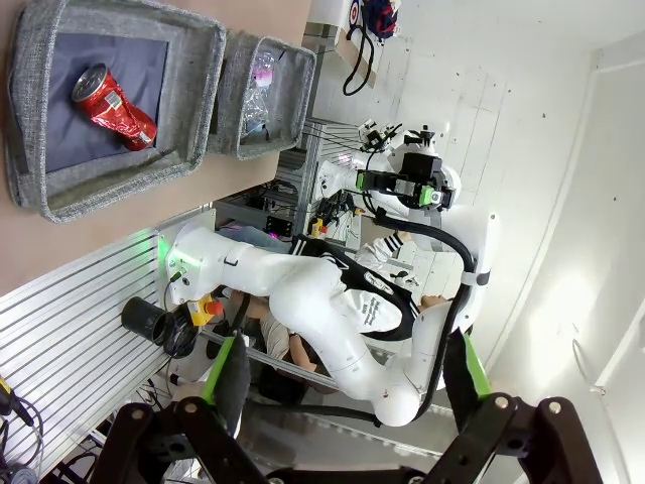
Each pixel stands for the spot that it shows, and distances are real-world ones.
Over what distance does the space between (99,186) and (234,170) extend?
399mm

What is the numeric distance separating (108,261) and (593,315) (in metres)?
2.65

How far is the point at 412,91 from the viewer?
318.3cm

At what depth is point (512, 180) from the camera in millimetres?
3113

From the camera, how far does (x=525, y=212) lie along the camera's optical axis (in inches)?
123.55

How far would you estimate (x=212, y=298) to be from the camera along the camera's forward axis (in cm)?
97.1

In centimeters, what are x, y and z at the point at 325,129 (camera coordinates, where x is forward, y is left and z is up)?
(179.3, -0.7, 59.6)

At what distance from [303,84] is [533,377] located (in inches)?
111.70

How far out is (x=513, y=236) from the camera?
3219 millimetres

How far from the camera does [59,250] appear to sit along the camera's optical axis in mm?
375

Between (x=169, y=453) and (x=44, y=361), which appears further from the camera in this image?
(x=44, y=361)

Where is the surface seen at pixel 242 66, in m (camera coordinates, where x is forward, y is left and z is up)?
(0.524, 0.129, 0.288)

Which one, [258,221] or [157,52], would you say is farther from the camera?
[258,221]

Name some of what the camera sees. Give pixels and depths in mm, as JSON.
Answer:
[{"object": "red can", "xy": [113, 104], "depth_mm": 338}]

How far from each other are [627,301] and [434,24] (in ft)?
9.60

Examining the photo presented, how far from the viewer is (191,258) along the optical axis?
2.700 feet

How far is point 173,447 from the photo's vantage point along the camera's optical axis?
0.09 meters

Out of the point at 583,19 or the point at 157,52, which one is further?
the point at 583,19
